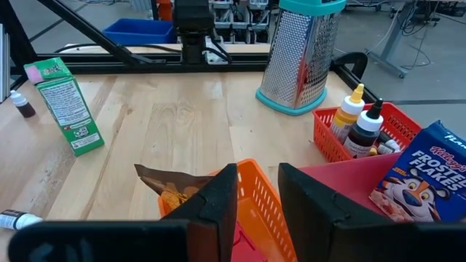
What's the depth to the orange tray at (259, 217)? A rough figure will do.
=> The orange tray at (259, 217) sits about 282 millimeters away.
Looking down the gripper's axis, how far ahead of the tips is the brown packet? A rough figure will do.
=> Roughly 65 millimeters.
can u tell if the green box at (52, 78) is left or right of gripper
=> Left, as far as I can tell.
how to center the jaws on the orange tray at (259, 217)? left or right, up or down, how much
A rough figure will do.
=> Move 19 millimeters to the right and 139 millimeters down to align with the orange tray at (259, 217).
Which way is the brown packet from the fingertips, left or right, and how far? A rough figure will do.
=> 57 millimeters to the left, more or less.
